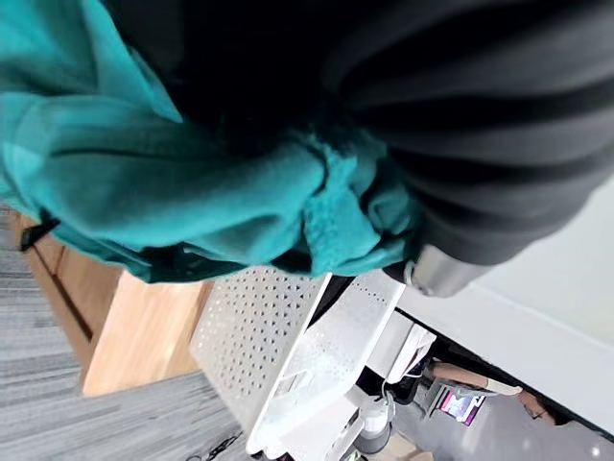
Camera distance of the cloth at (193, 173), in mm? About 84 millimetres.
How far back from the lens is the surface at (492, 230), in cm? 6.7 centimetres or so.
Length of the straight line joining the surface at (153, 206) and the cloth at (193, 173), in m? Looks like 0.014 metres.
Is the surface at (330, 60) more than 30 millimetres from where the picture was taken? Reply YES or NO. YES.
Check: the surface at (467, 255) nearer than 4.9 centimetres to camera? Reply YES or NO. NO.
